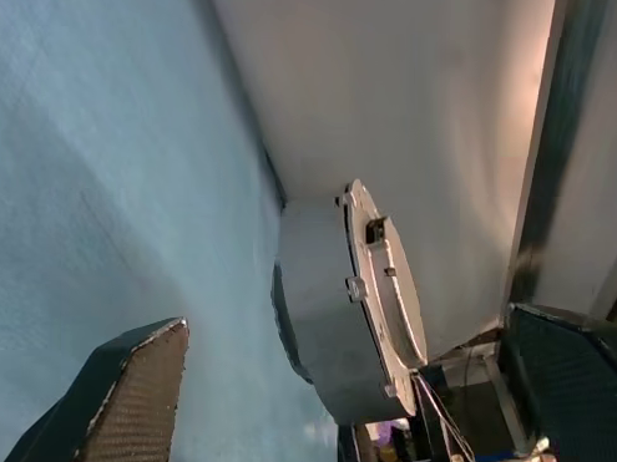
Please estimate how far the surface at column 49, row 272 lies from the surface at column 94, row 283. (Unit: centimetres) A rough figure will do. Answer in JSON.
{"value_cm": 3}
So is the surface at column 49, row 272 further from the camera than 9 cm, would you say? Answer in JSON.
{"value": true}
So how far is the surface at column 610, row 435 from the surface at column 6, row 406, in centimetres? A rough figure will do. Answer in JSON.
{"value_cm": 15}
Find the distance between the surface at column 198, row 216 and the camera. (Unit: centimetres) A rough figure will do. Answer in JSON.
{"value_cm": 37}
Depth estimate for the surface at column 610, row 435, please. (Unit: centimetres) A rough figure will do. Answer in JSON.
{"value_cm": 7}
